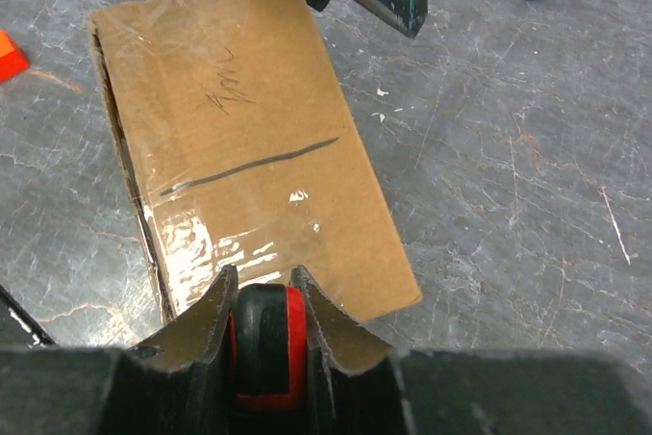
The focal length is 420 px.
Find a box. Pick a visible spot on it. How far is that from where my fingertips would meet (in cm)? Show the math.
Where the fingertips would meet: at (266, 273), depth ≈ 15.0 cm
Box: at (254, 191), depth ≈ 19.6 cm
Ahead = object depth - fingertip depth = 19.6 - 15.0 = 4.6 cm
Right of the fingertips ≈ -0.6 cm
Down from the fingertips ≈ -3.3 cm
Straight-line distance = sqrt(ahead^2 + right^2 + down^2) = sqrt(4.6^2 + (-0.6)^2 + (-3.3)^2) = 5.7 cm
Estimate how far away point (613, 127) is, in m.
0.375
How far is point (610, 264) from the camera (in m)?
0.348
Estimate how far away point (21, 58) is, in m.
0.375
